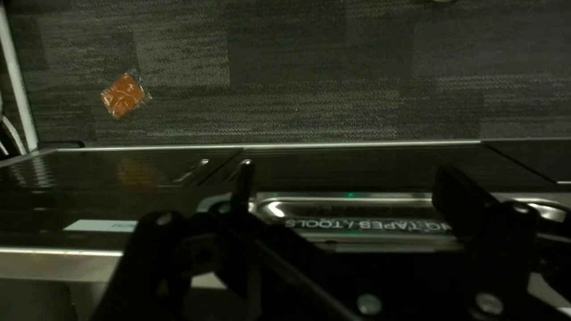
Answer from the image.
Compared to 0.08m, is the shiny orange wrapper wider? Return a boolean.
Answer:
true
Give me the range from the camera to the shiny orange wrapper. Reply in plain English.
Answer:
Seen from the camera, the shiny orange wrapper lies at a depth of 1.152m.
